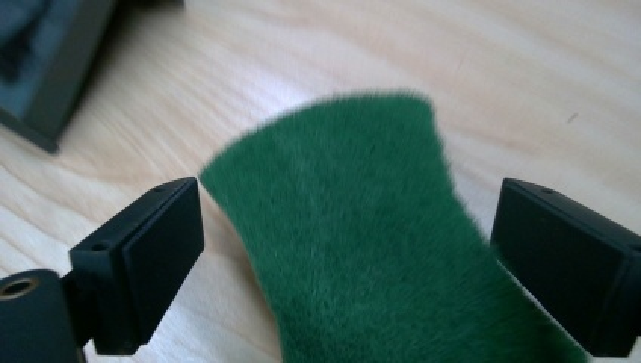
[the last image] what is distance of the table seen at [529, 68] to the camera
142 mm.
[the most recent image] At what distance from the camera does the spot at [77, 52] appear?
126 mm.
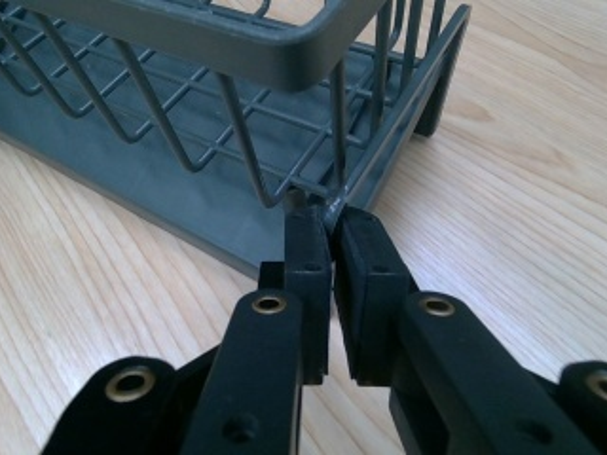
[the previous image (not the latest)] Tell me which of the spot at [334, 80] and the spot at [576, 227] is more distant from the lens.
The spot at [334, 80].
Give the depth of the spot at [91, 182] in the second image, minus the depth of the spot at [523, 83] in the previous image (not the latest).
25 mm.
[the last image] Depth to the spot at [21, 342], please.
148 mm.
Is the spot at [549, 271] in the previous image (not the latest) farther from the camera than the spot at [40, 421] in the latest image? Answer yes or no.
No.
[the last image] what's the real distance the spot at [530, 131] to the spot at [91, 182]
183 mm.
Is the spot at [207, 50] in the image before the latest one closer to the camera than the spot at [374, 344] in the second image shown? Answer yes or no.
No.
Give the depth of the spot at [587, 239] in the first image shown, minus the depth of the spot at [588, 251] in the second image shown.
-83 mm.
